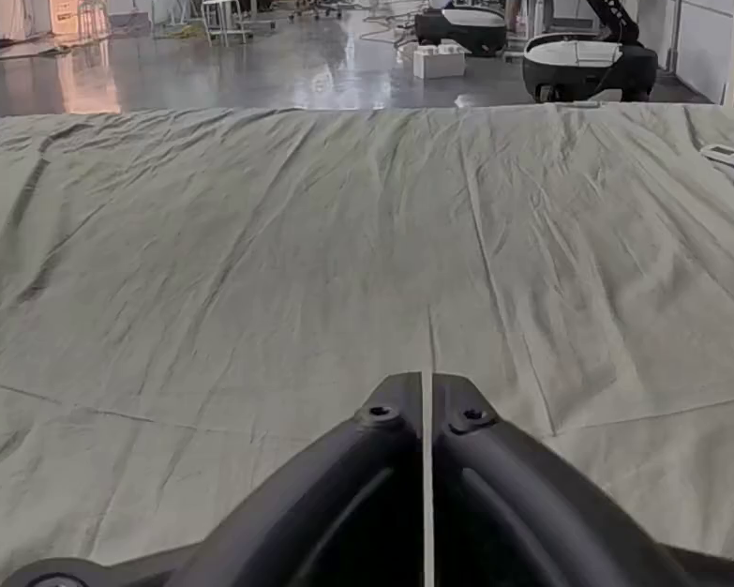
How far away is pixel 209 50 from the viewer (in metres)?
4.552

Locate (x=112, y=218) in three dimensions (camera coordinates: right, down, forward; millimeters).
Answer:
(-319, -79, 621)

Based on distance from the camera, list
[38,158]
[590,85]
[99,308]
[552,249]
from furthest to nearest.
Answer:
1. [590,85]
2. [38,158]
3. [552,249]
4. [99,308]

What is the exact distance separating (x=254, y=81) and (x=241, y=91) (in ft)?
0.752

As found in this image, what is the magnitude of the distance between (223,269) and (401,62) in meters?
3.628

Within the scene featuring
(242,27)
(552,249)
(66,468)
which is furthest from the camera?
(242,27)

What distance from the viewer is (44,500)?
300 mm

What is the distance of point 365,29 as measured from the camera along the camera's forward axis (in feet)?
16.080

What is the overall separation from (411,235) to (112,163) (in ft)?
1.701

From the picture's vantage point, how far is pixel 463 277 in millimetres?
495

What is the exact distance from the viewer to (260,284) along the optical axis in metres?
0.501

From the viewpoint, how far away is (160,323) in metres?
0.453

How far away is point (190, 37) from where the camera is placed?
17.127 feet

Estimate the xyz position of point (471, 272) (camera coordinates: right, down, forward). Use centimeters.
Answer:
(9.9, -1.9, 50.4)

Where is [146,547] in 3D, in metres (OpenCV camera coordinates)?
(-0.129, 0.154, 0.283)

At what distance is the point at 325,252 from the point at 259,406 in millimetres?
210

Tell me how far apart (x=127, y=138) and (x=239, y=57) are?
381.6 cm

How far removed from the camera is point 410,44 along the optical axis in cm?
407.1

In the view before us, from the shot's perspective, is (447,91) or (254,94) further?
(254,94)

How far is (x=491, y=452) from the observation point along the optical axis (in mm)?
85

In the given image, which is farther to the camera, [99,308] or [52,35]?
[52,35]

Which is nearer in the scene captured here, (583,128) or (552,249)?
(552,249)

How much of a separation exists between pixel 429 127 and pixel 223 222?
0.430 metres
